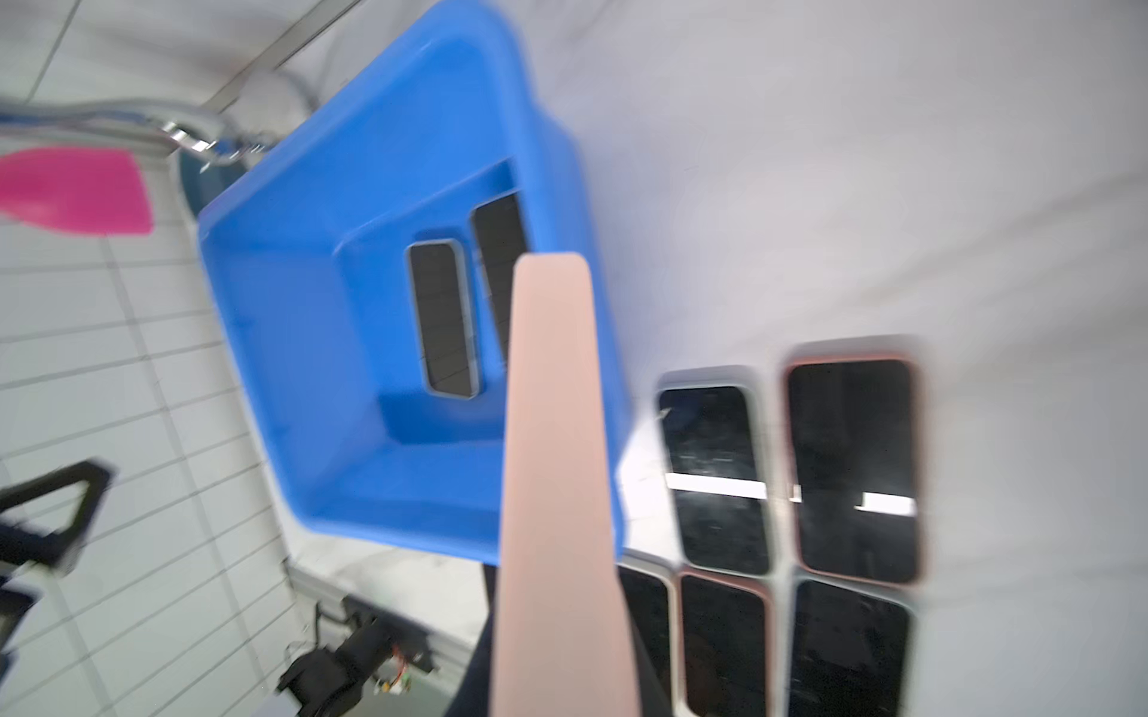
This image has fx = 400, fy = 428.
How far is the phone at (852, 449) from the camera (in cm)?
26.7
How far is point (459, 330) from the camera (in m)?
0.405
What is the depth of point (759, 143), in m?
0.251
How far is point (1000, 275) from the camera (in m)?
0.214
